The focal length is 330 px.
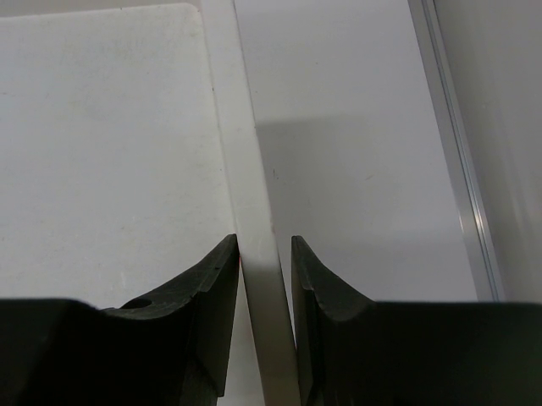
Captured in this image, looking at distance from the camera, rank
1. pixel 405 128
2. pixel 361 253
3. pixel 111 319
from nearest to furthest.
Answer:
pixel 111 319 → pixel 361 253 → pixel 405 128

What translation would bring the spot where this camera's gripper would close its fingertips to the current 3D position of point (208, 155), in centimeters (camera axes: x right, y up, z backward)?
(-2.9, 4.2, -1.7)

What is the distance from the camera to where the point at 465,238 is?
0.443 meters

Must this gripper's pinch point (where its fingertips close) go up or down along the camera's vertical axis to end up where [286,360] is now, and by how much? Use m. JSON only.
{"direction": "down", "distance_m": 0.039}

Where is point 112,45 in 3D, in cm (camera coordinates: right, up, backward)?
(-8.7, 8.1, -17.2)

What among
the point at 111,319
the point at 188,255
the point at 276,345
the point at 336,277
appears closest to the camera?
the point at 111,319

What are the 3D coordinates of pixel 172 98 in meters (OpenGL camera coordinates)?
(-0.055, 0.052, -0.170)

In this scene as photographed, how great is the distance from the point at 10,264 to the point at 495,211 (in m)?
0.523

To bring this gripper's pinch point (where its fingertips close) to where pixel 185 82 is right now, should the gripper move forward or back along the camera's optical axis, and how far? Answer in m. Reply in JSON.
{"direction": "forward", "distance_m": 0.023}

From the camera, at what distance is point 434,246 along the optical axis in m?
0.426

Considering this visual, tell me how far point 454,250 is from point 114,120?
42.0 cm

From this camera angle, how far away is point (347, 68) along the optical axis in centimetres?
45.9

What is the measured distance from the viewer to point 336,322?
1.62 inches

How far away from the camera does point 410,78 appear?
1.531 feet

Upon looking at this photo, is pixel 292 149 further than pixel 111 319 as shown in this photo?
Yes

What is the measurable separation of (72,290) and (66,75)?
0.352ft

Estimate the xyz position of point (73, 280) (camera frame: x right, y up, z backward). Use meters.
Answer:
(-0.094, -0.037, -0.151)

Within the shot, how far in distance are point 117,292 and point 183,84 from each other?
0.108 metres

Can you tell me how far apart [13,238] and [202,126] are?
0.103m

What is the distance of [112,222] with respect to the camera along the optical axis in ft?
0.514

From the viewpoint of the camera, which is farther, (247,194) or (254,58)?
(254,58)

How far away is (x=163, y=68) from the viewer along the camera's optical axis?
0.172 meters

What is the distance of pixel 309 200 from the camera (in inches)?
16.49

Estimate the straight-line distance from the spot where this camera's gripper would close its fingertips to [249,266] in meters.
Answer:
0.025

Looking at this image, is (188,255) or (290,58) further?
(290,58)

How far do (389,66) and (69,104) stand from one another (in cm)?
42.4

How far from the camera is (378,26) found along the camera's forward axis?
0.477 m
